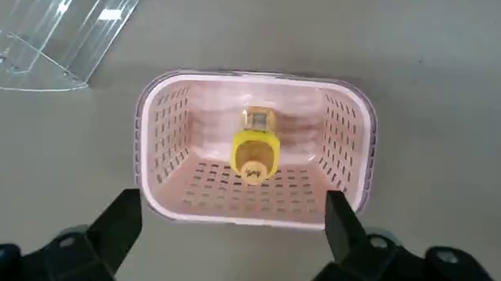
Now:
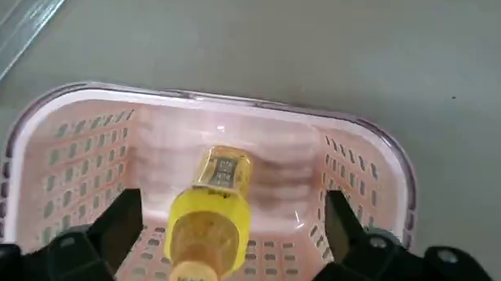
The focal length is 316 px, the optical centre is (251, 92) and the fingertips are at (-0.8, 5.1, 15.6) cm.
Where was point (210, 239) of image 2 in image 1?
[260, 153]
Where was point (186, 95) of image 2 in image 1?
[236, 74]
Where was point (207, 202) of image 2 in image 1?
[254, 135]
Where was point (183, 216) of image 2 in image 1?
[241, 143]
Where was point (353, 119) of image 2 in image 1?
[340, 83]
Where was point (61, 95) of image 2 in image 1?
[165, 80]
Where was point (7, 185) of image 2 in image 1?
[138, 132]
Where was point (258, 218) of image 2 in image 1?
[282, 152]
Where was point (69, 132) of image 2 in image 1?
[163, 102]
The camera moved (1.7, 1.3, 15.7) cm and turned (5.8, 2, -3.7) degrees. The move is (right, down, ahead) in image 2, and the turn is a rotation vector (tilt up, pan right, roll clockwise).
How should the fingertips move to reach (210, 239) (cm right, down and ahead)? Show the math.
In image 1: (260, 153)
Lens distortion: small
With the camera's turn undone = (260, 153) rotated by (-5.8, -2, 3.7) degrees = (244, 187)
Shift in y = 187 - 239 = -52 px
Pixels from centre = 187 - 92 = 95 px
Depth = (focal length × move down - pixels from centre × move ahead) / shift = (316 × 1.3 - 95 × 15.7) / (-52) = (410.8 - 1491.5) / (-52) = -1080.7 / (-52) = 20.8 cm
Right of the camera = (x - centre x) × depth / focal length = (210 - 251) × 20.8 / 316 = -2.7 cm
Down from the camera = (y - centre y) × depth / focal length = (239 - 92) × 20.8 / 316 = 9.7 cm
Offset = (right, down, depth) - fingertips = (-2.7, 9.7, 20.8) - (-0.8, 5.1, 15.6) = (-1.9, 4.6, 5.2) cm
Would the fingertips close on that exact spot? no
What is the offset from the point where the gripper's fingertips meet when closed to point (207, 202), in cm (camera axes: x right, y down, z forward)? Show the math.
In image 1: (254, 135)
Lens distortion: small
With the camera's turn undone = (254, 135) rotated by (-5.8, -2, 3.7) degrees = (239, 168)
Shift in y = 168 - 202 = -34 px
Pixels from centre = 168 - 92 = 76 px
Depth = (focal length × move down - pixels from centre × move ahead) / shift = (316 × 1.3 - 76 × 15.7) / (-34) = (410.8 - 1193.2) / (-34) = -782.4 / (-34) = 23.0 cm
Right of the camera = (x - centre x) × depth / focal length = (207 - 251) × 23.0 / 316 = -3.2 cm
Down from the camera = (y - centre y) × depth / focal length = (202 - 92) × 23.0 / 316 = 8.0 cm
Offset = (right, down, depth) - fingertips = (-3.2, 8.0, 23.0) - (-0.8, 5.1, 15.6) = (-2.4, 2.9, 7.4) cm
Would the fingertips close on that exact spot? no
